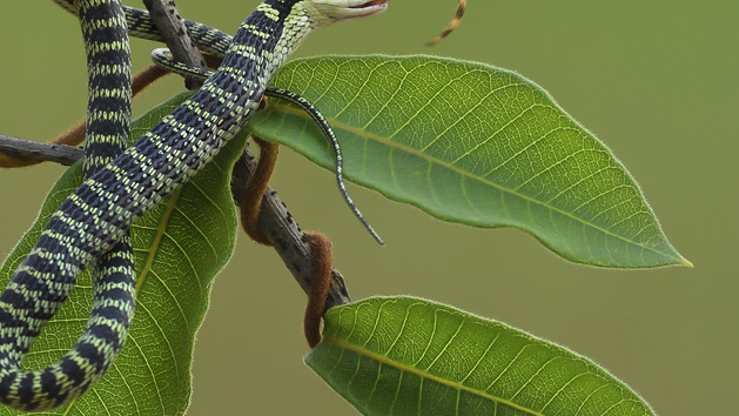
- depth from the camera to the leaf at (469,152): 380 mm
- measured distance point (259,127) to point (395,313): 66 mm
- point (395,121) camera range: 387 mm
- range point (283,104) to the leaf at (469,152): 54 mm
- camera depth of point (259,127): 386 mm
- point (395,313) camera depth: 396 mm
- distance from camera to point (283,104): 395 mm
